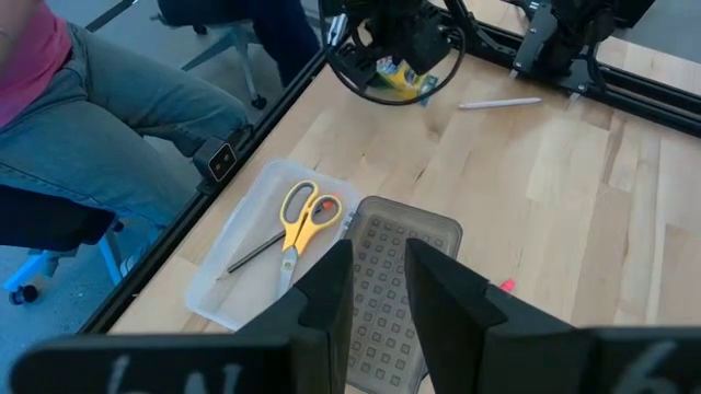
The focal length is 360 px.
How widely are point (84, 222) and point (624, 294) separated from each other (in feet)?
2.760

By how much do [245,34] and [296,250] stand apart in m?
1.600

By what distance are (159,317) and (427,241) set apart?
34.0 centimetres

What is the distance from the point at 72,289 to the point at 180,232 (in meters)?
1.109

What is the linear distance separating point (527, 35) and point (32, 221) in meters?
0.902

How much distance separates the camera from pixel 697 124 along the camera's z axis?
569mm

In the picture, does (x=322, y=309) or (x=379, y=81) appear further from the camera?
(x=379, y=81)

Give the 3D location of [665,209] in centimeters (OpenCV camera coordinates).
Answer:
(45.8, 1.9, 50.6)

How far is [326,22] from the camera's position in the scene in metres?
0.458

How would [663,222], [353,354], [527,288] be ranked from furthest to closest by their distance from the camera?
[663,222] → [527,288] → [353,354]

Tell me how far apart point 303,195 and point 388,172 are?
0.421 ft

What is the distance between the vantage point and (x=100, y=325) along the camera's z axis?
0.403 meters

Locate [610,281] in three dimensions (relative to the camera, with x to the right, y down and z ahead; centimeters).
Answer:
(33.7, 10.9, 45.1)

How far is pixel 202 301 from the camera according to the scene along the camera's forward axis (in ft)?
1.389

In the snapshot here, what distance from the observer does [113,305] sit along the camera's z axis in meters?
0.415

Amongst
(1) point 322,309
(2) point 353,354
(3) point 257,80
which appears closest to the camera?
(1) point 322,309

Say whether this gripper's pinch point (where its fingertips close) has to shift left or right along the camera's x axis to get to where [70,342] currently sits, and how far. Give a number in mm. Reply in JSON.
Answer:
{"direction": "left", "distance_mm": 38}

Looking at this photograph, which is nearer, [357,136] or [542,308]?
[542,308]

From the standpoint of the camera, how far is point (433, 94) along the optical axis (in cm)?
59.9

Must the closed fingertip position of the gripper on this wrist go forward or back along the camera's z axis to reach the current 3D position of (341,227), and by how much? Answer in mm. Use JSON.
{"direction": "forward", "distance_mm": 361}

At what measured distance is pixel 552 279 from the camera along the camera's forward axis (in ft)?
1.477

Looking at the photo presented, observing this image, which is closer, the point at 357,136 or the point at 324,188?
the point at 324,188

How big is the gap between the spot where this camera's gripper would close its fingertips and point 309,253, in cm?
35.4

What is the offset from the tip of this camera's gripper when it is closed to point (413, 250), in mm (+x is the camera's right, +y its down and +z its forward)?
(8, -3, -9)

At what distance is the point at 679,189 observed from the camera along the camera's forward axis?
0.523 meters

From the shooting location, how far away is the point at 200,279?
43.5cm

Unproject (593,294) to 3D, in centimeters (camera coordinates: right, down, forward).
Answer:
(30.9, 12.4, 44.2)
